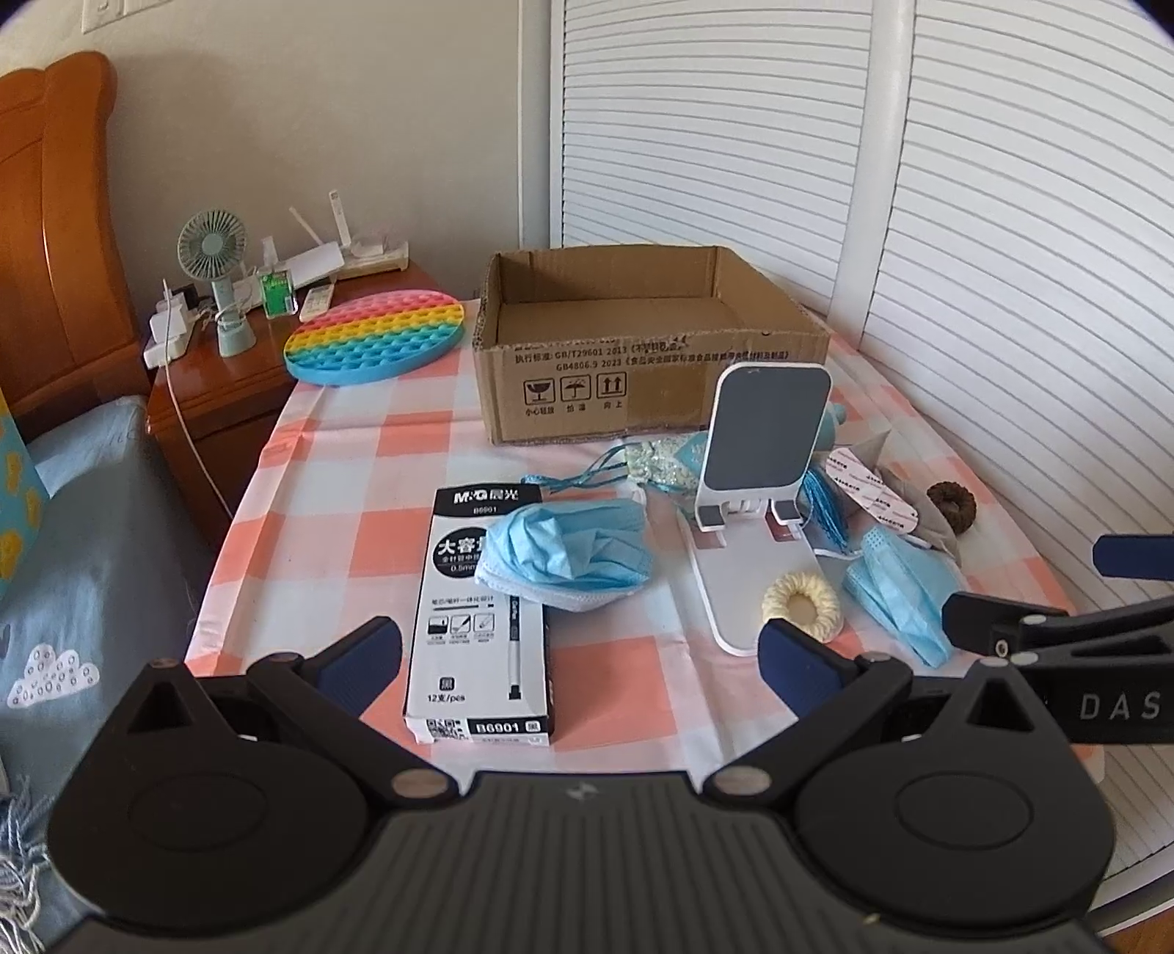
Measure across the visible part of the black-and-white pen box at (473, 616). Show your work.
Real size ≈ 6.2 cm
Edge pixels: (415, 620), (543, 612)
Size in the image = √((543 - 415)² + (620 - 612)²) = 128 px
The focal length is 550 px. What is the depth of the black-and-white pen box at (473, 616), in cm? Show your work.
Distance from the camera = focal length × real size / size in the image = 550 × 6.2 / 128 = 26.6 cm
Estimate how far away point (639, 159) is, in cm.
79.3
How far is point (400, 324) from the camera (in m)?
0.52
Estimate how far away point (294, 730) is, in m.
0.07
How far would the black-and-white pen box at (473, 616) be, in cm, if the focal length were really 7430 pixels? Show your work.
Distance from the camera = focal length × real size / size in the image = 7430 × 6.2 / 128 = 359.9 cm
